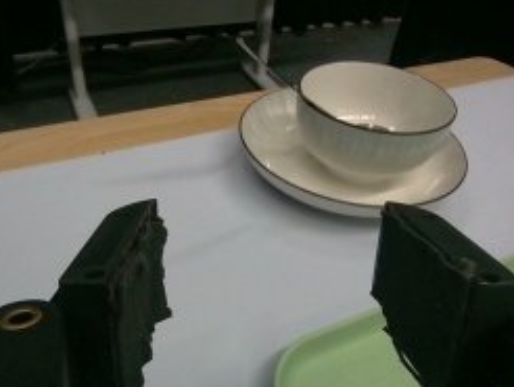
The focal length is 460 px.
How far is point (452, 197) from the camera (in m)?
0.367
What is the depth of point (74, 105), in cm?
165.5
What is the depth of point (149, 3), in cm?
160.6
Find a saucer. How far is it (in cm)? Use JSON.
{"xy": [306, 172], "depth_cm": 36.9}
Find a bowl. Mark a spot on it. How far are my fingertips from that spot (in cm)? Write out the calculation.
Where the fingertips would meet: at (266, 252), depth ≈ 11.4 cm
Bowl: at (377, 114), depth ≈ 38.0 cm
Forward = object depth - fingertip depth = 38.0 - 11.4 = 26.6 cm
Right of the fingertips ≈ 11.6 cm
Down from the fingertips ≈ -9.8 cm
Distance = sqrt(forward^2 + right^2 + down^2) = sqrt(26.6^2 + 11.6^2 + (-9.8)^2) = 30.6 cm
